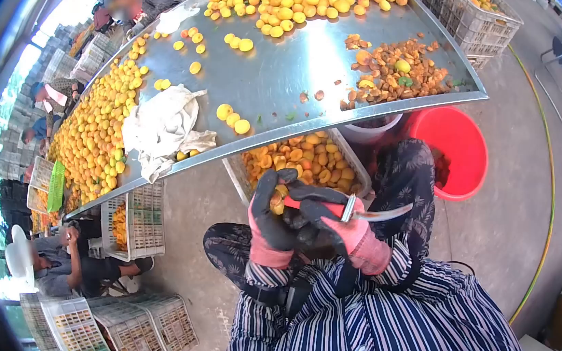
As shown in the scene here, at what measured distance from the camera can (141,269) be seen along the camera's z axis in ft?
3.167

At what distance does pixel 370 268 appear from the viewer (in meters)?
0.246

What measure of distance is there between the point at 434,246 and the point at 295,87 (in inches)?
32.06

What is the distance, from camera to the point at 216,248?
493 millimetres

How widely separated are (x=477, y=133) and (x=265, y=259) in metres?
0.763

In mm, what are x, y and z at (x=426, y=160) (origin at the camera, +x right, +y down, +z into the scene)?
(286, -33, 345)

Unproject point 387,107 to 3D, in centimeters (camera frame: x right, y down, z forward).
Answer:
(22.6, -14.9, 39.1)

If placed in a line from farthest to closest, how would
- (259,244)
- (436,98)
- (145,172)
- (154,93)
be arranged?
(154,93)
(145,172)
(436,98)
(259,244)

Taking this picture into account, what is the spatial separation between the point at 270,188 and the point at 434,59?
582mm

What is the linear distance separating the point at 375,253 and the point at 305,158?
0.444 metres

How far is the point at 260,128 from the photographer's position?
0.531 meters

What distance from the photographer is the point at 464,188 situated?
588mm

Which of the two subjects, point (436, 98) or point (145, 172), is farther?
point (145, 172)

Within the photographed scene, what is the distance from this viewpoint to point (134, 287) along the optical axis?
109.2 cm

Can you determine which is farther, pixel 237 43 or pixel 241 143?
pixel 237 43

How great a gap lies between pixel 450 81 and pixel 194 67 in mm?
812

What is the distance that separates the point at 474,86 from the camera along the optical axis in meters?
0.353

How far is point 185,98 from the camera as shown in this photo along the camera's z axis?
0.557 meters

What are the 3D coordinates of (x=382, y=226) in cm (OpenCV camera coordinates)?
(22.1, 11.1, 41.1)

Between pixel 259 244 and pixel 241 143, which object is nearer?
pixel 259 244

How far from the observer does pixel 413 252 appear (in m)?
0.366

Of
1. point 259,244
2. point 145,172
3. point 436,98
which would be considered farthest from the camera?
point 145,172

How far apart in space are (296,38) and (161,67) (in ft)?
1.992
